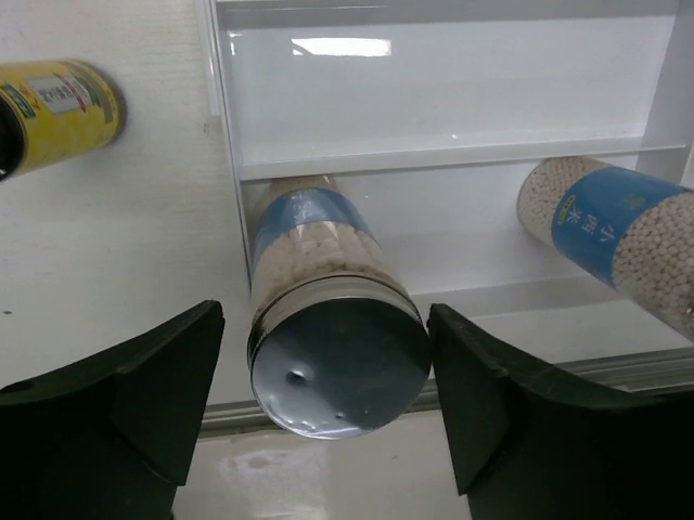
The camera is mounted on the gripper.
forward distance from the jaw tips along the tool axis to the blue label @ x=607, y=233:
64 mm
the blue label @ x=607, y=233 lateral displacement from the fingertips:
right 138 mm
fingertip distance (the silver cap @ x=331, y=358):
26 mm
